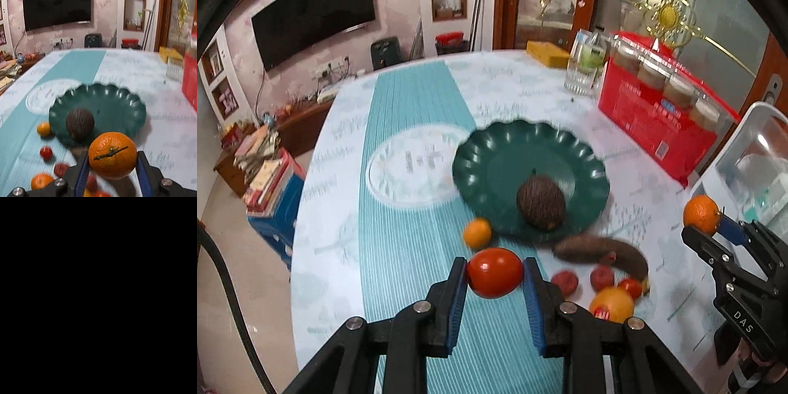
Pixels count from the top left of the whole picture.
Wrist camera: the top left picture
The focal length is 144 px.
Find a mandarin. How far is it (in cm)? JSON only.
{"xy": [112, 155], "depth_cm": 9.8}
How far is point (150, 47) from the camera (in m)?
1.63
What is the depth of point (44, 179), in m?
0.20
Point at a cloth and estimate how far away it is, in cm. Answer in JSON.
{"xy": [158, 131], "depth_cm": 33.0}
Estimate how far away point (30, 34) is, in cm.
175.5
